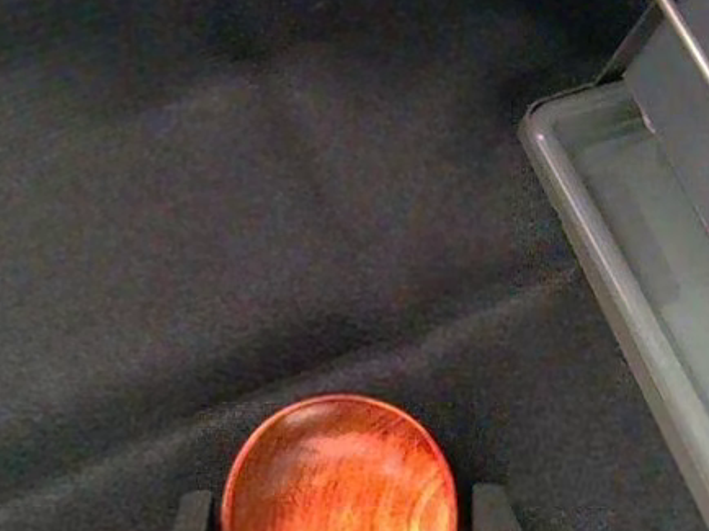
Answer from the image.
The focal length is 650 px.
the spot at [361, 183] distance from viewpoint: 22.6 centimeters
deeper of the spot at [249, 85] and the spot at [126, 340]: the spot at [249, 85]
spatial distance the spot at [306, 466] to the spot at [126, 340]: 7.2 centimeters
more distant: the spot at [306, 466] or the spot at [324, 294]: the spot at [324, 294]
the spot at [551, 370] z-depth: 20.9 centimeters
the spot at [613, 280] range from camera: 20.3 centimeters
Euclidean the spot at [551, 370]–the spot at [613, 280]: 3.4 centimeters
